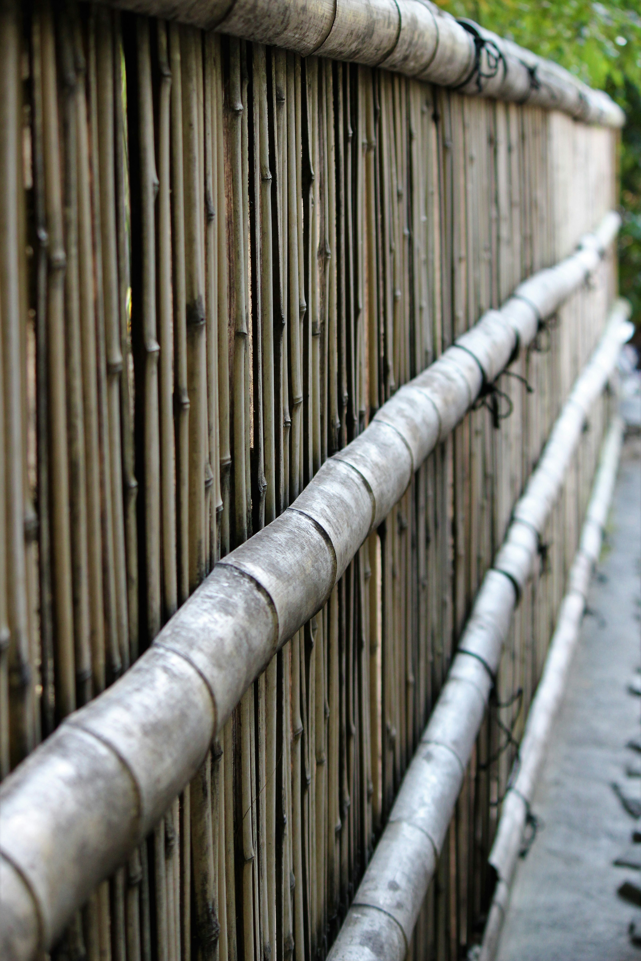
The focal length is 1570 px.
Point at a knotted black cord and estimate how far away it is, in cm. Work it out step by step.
Position in the image: (489, 393)
Opposite edges: (454, 341), (503, 419)
Apparent size = √((503 − 454)² + (419 − 341)²) = 92 px
Actual size ≈ 12.8 cm
Distance = focal length × actual size ÷ apparent size = 1570 × 12.8 ÷ 92 = 218.4 cm
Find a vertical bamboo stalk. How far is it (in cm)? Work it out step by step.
Position in the image: (40, 403)
Opposite edges: (40, 16), (46, 731)
Apparent size = √((46 − 40)² + (731 − 16)²) = 715 px
Actual size ≈ 50.7 cm
Distance = focal length × actual size ÷ apparent size = 1570 × 50.7 ÷ 715 = 111.3 cm
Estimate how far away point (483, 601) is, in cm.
217.0
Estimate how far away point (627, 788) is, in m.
2.688
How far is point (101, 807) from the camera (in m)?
1.087
